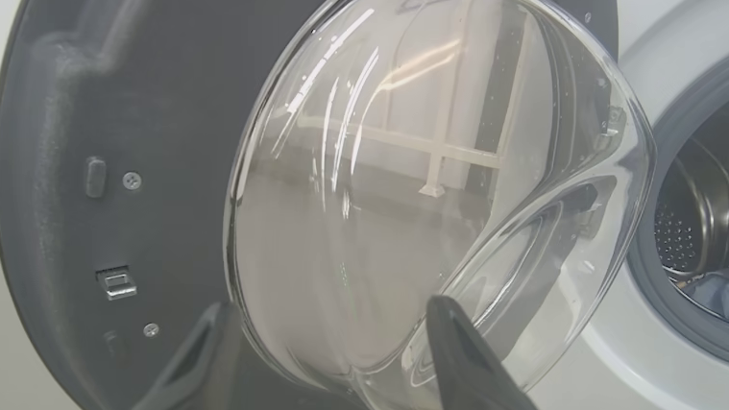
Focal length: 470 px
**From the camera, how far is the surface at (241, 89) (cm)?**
19.2 cm

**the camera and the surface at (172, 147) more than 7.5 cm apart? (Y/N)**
Y

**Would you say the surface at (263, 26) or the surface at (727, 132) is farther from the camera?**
the surface at (727, 132)

